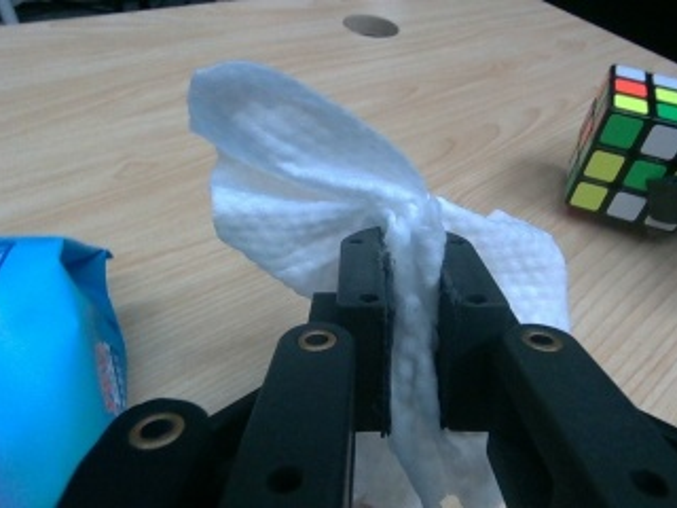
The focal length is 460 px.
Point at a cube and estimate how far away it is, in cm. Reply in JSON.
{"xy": [661, 132], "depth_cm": 20.2}
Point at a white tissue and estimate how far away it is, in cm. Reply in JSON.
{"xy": [314, 180], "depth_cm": 13.0}
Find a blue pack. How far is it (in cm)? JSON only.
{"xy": [17, 354], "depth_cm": 9.7}
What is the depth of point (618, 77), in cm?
22.8
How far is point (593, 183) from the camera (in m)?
0.229
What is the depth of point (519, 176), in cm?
27.5
